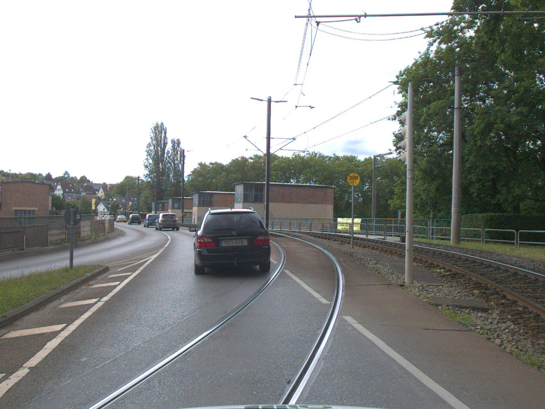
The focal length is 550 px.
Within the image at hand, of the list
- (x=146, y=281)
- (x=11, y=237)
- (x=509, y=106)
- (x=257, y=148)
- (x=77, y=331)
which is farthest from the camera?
(x=257, y=148)

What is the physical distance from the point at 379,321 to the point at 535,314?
10.5 feet

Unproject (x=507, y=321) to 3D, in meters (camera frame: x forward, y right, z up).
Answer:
(8.20, 3.46, -1.65)

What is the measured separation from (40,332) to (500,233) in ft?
88.0

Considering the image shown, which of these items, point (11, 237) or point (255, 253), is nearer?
point (255, 253)

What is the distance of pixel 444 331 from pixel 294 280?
17.5 ft

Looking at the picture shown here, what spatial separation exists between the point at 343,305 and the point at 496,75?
2438 centimetres

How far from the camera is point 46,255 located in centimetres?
2148

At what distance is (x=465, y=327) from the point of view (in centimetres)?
710

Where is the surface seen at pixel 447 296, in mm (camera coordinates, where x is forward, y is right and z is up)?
(10431, 3279, -1643)

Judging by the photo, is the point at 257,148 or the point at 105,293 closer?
the point at 105,293

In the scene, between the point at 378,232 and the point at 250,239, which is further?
the point at 378,232

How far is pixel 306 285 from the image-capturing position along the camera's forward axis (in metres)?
11.2

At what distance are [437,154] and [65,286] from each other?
24.5 meters

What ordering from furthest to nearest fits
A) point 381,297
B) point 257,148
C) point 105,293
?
1. point 257,148
2. point 105,293
3. point 381,297

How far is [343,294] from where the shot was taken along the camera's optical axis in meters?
9.94

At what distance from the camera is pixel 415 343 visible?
6287 millimetres

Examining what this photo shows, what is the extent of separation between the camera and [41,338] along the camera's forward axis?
267 inches

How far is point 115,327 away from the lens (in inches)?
288

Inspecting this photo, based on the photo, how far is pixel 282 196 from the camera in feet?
239

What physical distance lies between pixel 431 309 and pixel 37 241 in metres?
18.0

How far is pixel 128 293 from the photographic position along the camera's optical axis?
419 inches

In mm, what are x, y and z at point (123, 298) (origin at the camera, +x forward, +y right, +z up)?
(10177, -2781, -1655)
